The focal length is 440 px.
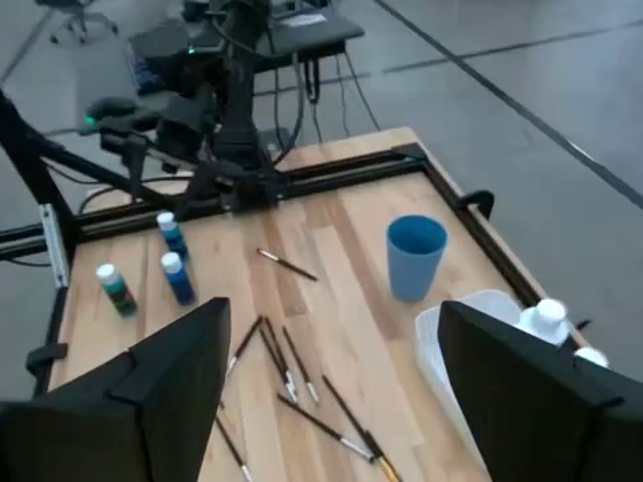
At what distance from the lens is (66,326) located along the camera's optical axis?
0.696 m

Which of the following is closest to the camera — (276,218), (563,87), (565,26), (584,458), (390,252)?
(584,458)

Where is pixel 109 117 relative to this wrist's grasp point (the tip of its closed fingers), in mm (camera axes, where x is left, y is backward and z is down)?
(266, -413, -172)

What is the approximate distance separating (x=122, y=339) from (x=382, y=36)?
12.751 feet

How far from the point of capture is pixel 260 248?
0.806 meters

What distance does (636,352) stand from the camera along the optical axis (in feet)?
5.136

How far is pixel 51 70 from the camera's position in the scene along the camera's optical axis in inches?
131.18

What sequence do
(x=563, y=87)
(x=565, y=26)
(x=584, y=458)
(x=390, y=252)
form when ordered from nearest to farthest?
(x=584, y=458) → (x=390, y=252) → (x=563, y=87) → (x=565, y=26)

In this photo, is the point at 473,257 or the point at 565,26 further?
the point at 565,26

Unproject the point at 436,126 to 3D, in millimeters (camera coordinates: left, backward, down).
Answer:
(-708, -2764, -712)

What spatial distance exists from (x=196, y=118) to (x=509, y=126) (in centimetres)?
260.4

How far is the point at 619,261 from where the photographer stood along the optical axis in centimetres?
187.5

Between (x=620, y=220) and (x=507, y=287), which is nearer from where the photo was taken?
(x=507, y=287)

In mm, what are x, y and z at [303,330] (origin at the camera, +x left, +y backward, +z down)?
(29, -670, 137)

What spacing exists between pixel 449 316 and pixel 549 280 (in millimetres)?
1944

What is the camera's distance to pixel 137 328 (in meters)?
0.685

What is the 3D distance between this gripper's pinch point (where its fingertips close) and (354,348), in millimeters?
553

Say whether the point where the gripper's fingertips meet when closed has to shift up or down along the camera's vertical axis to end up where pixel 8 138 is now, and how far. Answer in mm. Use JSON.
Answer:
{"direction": "up", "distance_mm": 184}

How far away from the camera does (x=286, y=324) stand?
0.679 m

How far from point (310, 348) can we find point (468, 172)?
199.0 cm

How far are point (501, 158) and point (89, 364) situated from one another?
92.87 inches

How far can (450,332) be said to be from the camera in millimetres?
102

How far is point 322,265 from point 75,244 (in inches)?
19.50

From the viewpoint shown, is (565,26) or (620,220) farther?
(565,26)

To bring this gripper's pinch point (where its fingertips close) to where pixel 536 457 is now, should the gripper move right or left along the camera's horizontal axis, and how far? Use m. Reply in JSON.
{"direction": "right", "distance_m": 0.031}

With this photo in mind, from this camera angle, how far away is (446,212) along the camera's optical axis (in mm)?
848

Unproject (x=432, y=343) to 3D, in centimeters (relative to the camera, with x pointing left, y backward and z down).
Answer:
(-15.4, -62.1, 14.4)
